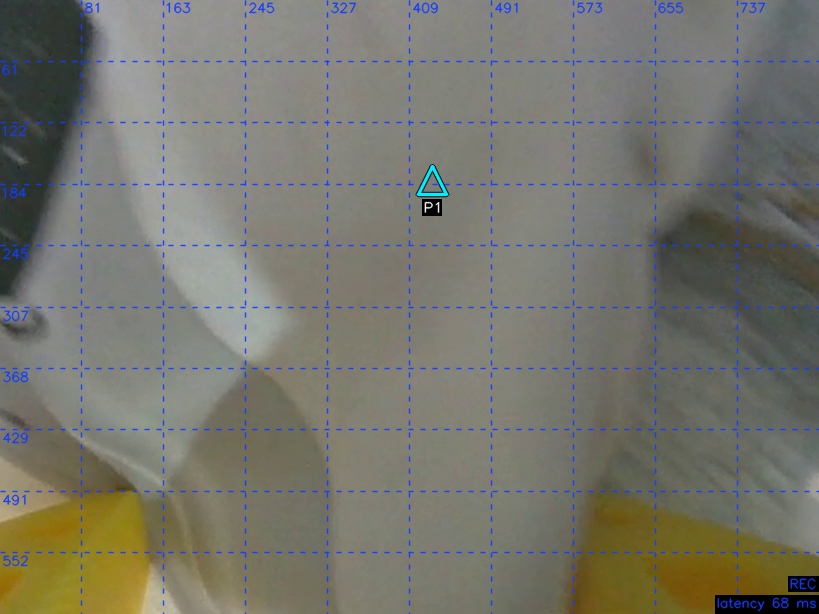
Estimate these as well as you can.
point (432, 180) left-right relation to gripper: Right.
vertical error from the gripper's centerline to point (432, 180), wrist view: 47 millimeters up.
